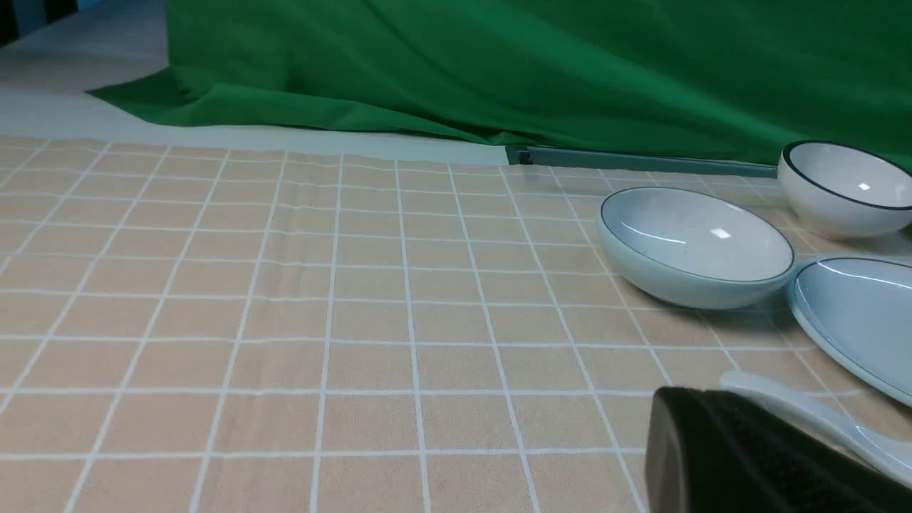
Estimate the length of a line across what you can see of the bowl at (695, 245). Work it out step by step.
Physical span ~ 12.3 cm
Edges: (598, 228), (796, 273)
Span in the image = sqrt((796 - 598)**2 + (273 - 228)**2) = 203 px
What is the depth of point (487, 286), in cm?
42.6
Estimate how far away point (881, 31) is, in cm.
62.1
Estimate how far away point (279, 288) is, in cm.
39.8
